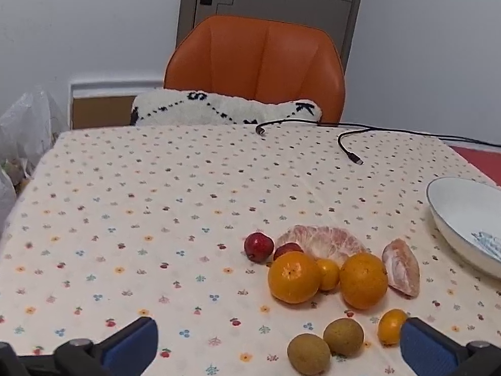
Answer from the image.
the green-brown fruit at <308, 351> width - 2.5 centimetres
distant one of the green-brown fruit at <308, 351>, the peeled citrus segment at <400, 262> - the peeled citrus segment
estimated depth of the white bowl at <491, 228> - 43.4 centimetres
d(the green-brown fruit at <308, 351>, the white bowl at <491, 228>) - 33.7 centimetres
